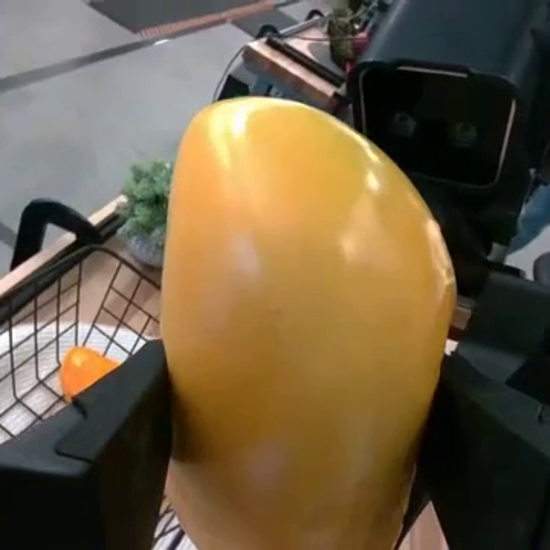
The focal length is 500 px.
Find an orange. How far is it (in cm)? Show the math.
Location: (86, 365)
Edge pixels: (60, 381), (100, 353)
Apparent span = √((100 - 60)² + (381 - 353)²) = 49 px
True span ≈ 4.3 cm
Distance from the camera = focal length × true span / apparent span = 500 × 4.3 / 49 = 43.9 cm
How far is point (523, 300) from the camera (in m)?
0.15
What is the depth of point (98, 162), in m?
2.26
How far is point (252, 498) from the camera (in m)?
0.09
